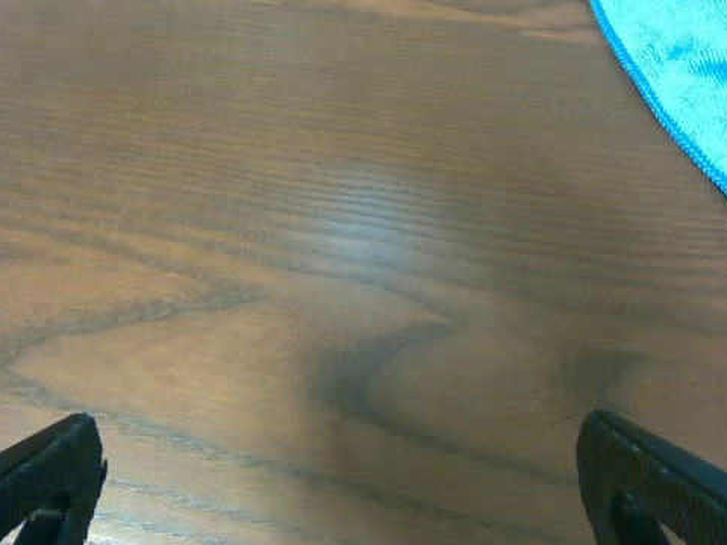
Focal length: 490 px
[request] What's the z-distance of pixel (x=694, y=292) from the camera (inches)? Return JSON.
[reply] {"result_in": 8.6}
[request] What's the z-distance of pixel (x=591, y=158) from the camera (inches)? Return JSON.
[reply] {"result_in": 9.7}
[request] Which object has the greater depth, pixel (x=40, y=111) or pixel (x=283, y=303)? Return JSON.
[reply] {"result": "pixel (x=40, y=111)"}
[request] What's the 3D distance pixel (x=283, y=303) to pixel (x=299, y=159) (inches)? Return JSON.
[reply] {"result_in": 2.9}
